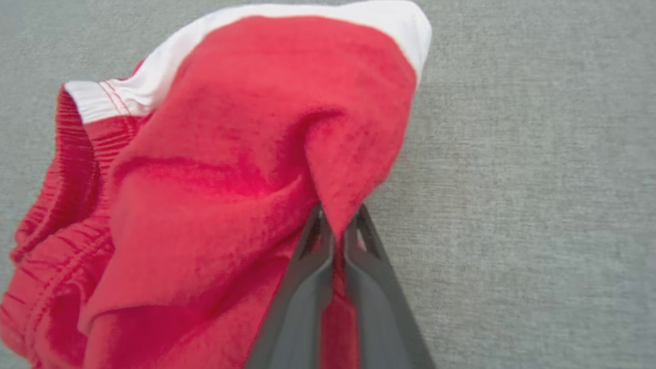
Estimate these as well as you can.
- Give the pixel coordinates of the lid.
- can't see any lid
- i need the depth for the garment at (219, 178)
No need to be exact.
- 0.10 m
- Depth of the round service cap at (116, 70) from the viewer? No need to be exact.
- not in the image
